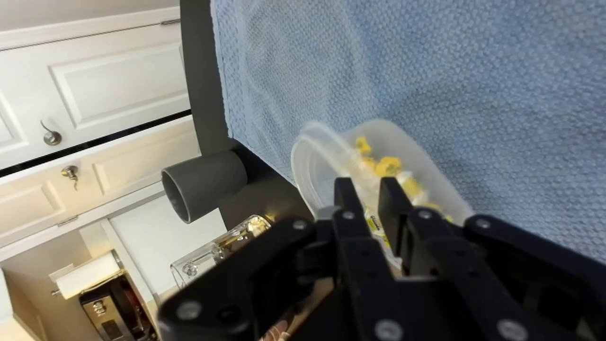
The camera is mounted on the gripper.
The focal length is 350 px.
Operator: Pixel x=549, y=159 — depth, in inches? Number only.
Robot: 7.9
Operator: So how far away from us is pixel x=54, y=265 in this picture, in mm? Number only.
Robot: 1968
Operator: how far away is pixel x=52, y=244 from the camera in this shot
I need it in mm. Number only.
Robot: 1894
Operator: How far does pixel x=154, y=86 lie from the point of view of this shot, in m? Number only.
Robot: 1.727
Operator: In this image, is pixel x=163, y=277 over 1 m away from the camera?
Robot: yes
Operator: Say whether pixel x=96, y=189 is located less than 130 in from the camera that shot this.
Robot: yes
